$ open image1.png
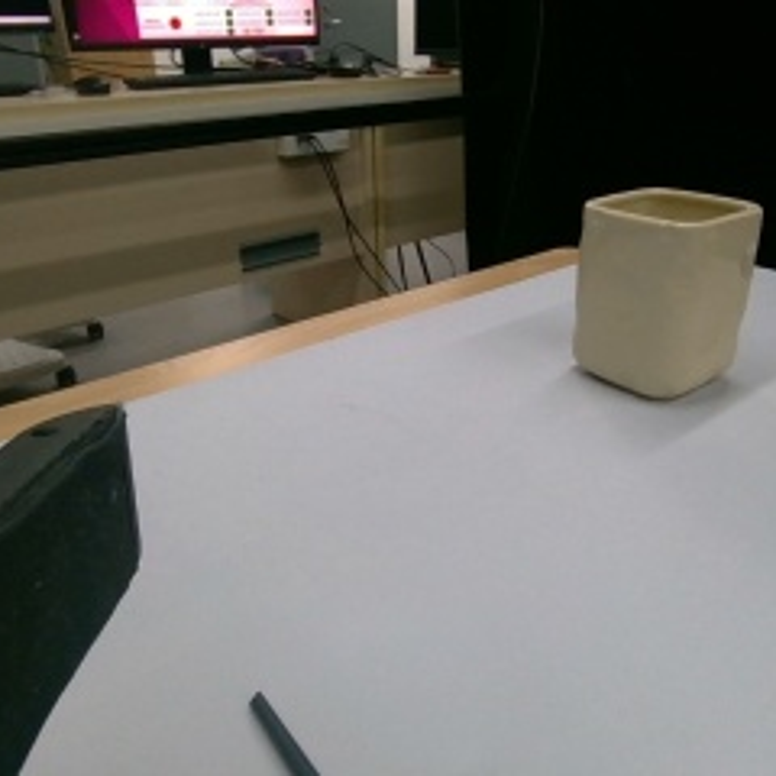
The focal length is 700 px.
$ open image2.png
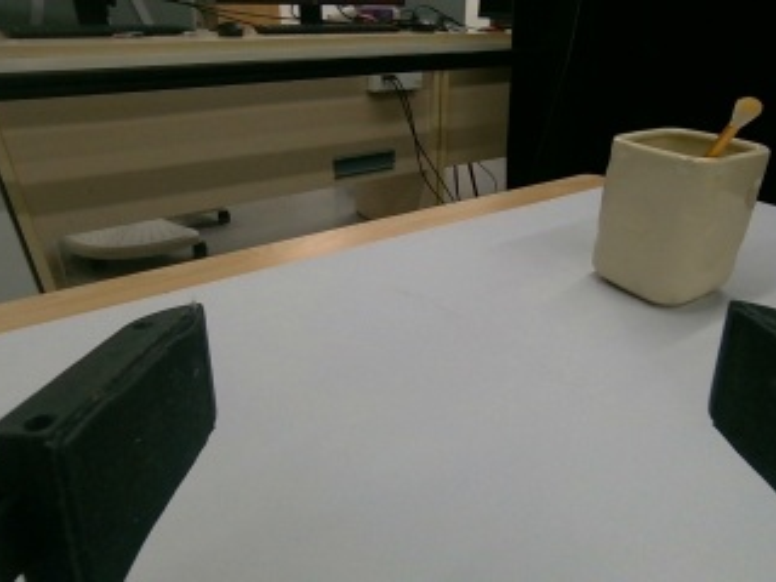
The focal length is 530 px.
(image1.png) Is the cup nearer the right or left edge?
right

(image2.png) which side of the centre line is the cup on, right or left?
right

